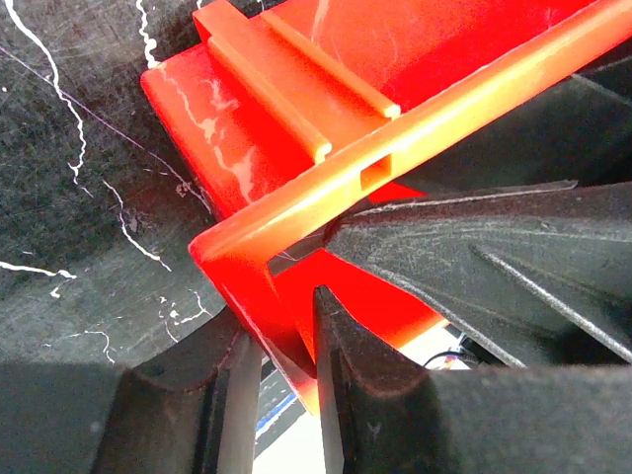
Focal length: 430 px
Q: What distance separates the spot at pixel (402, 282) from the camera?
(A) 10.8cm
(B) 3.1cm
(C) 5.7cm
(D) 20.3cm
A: (A)
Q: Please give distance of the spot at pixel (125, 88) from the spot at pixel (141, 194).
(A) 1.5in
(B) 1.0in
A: (A)
